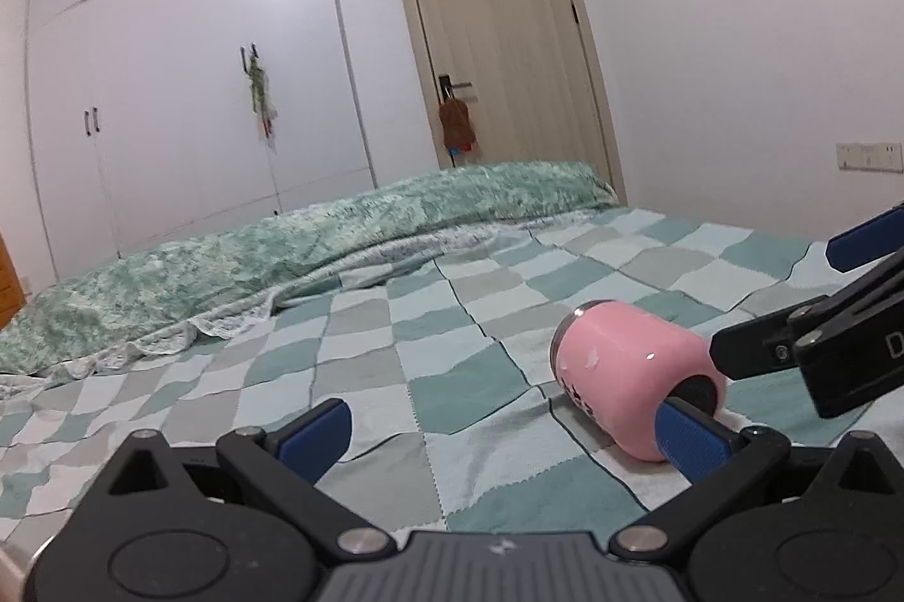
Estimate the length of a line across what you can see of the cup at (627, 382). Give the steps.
Real span ≈ 8.0 cm
Endpoints: (592, 418), (682, 327)
Span in pixels = √((682 − 592)² + (418 − 327)²) = 128 px
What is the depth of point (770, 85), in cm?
143.1
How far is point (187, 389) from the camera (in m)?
0.54
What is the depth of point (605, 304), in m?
0.34
